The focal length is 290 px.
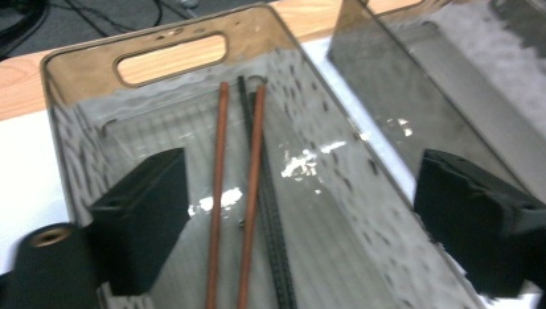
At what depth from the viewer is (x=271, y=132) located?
247 millimetres

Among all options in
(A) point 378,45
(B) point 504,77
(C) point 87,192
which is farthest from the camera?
(B) point 504,77

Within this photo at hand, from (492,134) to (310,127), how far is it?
0.186m

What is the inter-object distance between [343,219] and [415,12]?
24.9 centimetres

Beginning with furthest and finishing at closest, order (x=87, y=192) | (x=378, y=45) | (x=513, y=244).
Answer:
(x=378, y=45) > (x=87, y=192) > (x=513, y=244)

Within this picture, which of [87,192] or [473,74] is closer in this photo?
[87,192]

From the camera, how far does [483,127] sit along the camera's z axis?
272mm

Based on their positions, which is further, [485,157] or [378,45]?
[378,45]

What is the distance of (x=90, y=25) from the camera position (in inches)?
44.47

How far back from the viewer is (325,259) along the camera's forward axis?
204mm

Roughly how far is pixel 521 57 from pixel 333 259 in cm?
26.3

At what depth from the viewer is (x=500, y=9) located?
26.9 centimetres

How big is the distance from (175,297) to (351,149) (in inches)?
5.87

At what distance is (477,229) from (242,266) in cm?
15.0

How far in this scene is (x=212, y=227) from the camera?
0.661ft

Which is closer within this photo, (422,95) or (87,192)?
(87,192)

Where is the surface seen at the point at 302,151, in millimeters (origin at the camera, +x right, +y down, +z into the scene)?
(24, -3, 241)

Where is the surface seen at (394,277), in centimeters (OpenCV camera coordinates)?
(8.1, 8.3, 19.0)

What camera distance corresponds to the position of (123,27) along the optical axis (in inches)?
44.93

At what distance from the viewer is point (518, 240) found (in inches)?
2.41

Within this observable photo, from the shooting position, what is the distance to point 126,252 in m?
0.063

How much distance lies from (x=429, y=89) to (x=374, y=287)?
0.467ft

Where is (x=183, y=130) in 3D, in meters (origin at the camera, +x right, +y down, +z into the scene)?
(-0.076, -0.021, 0.242)
